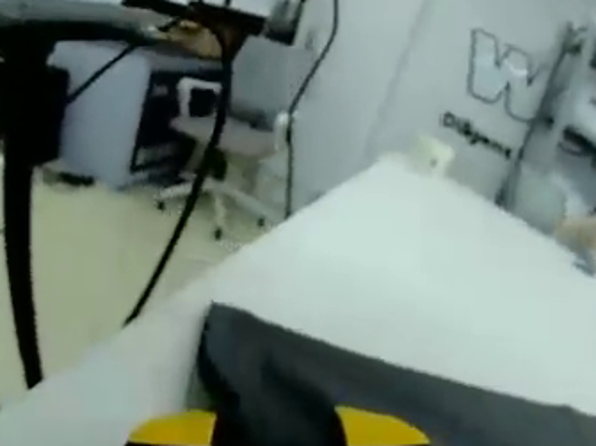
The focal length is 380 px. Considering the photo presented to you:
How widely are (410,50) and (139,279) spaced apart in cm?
219.9

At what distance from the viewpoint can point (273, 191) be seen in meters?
2.501

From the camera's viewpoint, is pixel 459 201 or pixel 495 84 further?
pixel 495 84

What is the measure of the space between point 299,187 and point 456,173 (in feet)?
3.601

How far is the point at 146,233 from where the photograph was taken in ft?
5.378

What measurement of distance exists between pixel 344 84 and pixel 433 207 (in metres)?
1.936

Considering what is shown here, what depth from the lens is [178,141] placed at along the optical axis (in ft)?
6.337

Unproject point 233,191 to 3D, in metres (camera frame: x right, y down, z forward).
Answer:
(-0.345, -0.175, 2.029)

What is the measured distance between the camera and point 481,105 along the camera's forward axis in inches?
90.15

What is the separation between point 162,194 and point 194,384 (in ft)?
6.241

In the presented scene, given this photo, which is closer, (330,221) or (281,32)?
(330,221)

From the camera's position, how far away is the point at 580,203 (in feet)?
6.864

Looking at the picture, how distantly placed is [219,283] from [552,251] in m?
0.773

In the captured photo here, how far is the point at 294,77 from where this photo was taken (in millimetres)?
2002

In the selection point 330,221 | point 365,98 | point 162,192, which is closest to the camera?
point 330,221

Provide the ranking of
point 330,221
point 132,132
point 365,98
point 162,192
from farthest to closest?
point 365,98
point 162,192
point 132,132
point 330,221

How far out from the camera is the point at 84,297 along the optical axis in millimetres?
1149

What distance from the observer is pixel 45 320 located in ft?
3.230

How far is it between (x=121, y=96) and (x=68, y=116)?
1.383 feet

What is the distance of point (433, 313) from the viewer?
0.838 ft

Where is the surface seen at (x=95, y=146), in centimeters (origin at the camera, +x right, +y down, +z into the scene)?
(-104.8, -41.3, 174.9)

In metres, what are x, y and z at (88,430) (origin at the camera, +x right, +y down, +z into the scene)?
(-0.070, 0.069, 0.098)

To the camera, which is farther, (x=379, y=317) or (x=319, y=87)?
(x=319, y=87)
